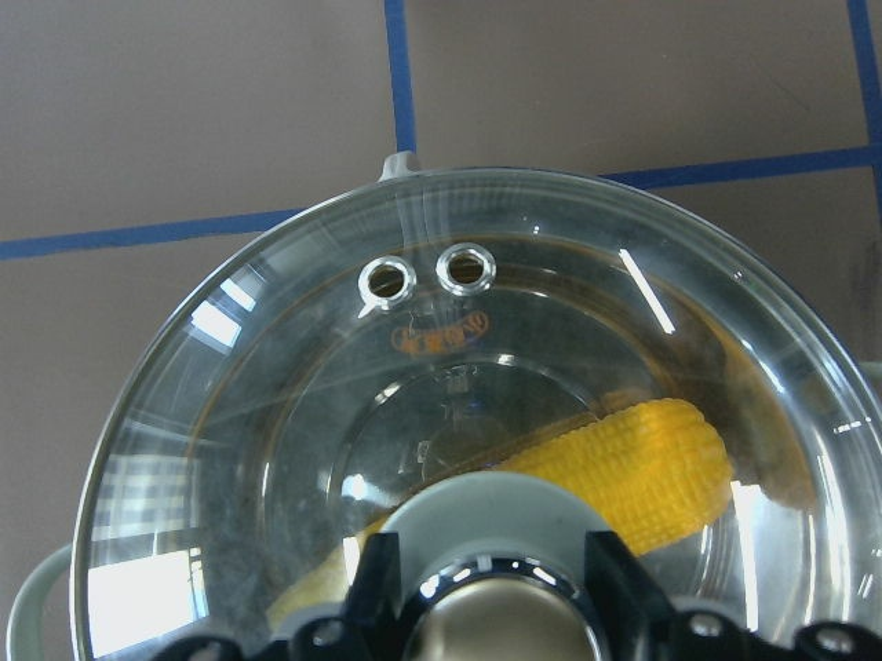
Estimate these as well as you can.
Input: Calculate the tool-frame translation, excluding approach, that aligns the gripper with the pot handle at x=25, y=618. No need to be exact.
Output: Aligning the claw with the pot handle at x=25, y=618 in the tool frame takes 15 centimeters left and 4 centimeters down.
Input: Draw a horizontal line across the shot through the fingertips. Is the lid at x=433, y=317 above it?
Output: Yes.
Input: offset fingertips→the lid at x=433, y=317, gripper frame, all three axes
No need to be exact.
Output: Estimate: 2 centimeters left, 5 centimeters up and 10 centimeters forward.
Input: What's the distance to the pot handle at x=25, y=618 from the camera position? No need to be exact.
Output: That's 20 centimeters.
